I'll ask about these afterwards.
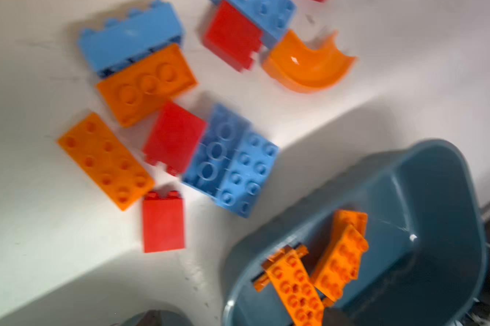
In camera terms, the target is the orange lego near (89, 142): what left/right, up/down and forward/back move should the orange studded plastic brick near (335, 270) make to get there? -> Left: 19.4 cm, up: 10.2 cm, back: 4.9 cm.
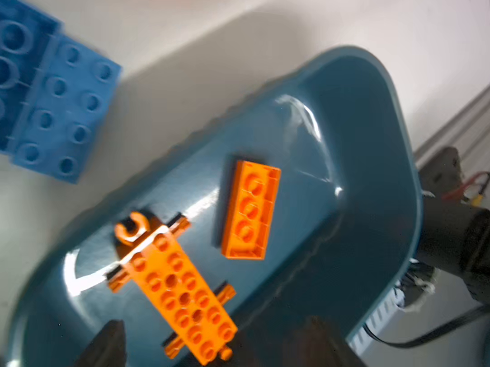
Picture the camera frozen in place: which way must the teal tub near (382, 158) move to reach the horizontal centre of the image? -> Left.
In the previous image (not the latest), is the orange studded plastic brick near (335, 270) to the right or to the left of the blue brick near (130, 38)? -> Right.
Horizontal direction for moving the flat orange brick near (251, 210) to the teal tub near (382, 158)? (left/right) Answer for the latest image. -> Right.
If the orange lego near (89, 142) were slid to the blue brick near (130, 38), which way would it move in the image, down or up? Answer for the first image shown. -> Up.
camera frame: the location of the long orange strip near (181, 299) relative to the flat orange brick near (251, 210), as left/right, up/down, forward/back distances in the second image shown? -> Left: 4.7 cm, down: 5.0 cm, back: 2.4 cm.
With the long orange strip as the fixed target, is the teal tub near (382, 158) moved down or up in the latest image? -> Down.
